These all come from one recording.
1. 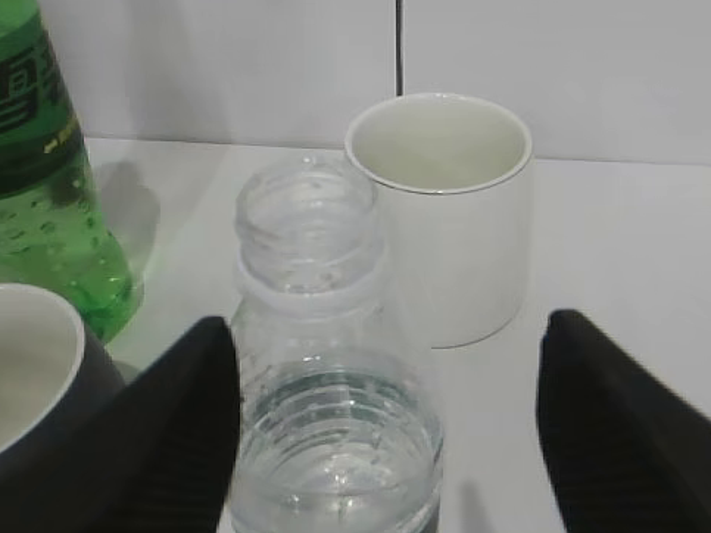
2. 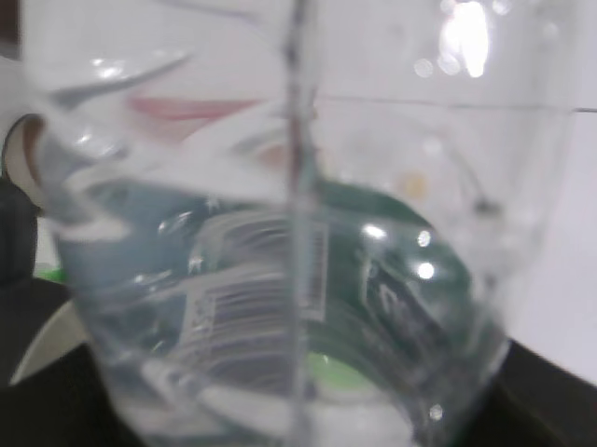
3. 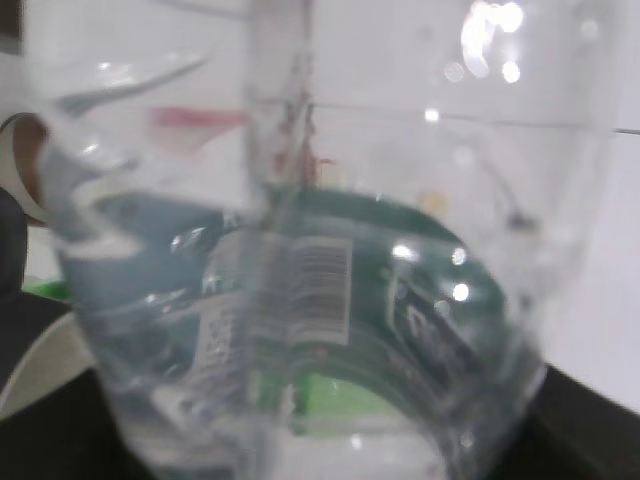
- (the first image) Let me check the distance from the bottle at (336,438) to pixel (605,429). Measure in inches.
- 3.2 inches
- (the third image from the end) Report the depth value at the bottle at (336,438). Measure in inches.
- 6.4 inches
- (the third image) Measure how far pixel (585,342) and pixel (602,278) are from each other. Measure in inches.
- 1.8 inches
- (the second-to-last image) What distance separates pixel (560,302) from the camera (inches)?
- 13.1 inches
